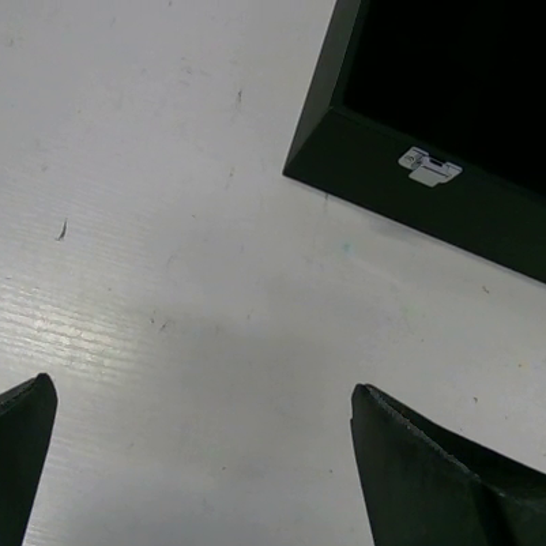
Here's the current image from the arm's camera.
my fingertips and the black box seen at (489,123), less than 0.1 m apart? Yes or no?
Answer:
No.
